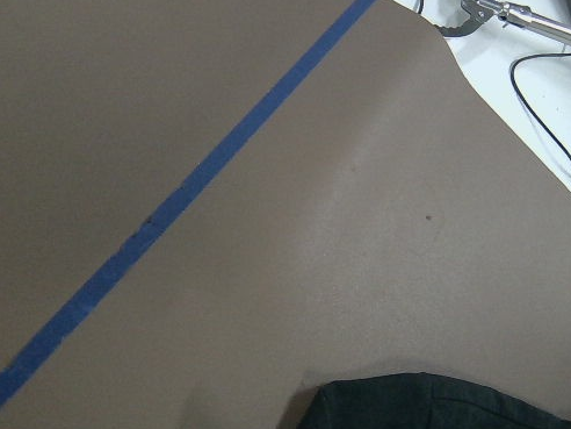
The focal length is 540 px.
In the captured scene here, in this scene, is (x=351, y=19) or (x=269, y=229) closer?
(x=269, y=229)

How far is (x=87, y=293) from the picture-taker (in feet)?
0.792

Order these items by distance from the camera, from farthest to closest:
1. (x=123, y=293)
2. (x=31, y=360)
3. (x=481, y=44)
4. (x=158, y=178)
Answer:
1. (x=481, y=44)
2. (x=158, y=178)
3. (x=123, y=293)
4. (x=31, y=360)

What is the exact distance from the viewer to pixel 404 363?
300mm

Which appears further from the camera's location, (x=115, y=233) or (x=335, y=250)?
(x=335, y=250)

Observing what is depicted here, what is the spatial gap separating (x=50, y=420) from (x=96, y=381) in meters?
0.022

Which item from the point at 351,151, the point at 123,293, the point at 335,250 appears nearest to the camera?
the point at 123,293

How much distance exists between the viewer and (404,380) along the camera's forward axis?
0.294 m

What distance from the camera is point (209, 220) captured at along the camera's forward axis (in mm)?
275

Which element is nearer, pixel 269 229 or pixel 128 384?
pixel 128 384

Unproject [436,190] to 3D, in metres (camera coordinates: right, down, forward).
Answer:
(0.098, -0.016, 0.346)

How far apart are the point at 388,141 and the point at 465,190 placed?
6.6cm

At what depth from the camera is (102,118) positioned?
0.876 feet

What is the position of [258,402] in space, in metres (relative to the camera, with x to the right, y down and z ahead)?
(-0.013, 0.090, 0.259)

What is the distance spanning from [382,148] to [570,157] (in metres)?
0.359

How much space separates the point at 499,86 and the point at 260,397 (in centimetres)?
45.3

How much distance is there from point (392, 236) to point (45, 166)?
0.621ft

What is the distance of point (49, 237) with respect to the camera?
0.242 metres

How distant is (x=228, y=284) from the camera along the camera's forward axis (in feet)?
0.884

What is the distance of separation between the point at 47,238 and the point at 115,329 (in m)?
0.049

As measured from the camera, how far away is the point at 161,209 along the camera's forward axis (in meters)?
0.266

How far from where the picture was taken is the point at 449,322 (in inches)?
12.65

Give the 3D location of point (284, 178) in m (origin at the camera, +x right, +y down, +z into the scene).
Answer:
(0.000, -0.020, 0.300)
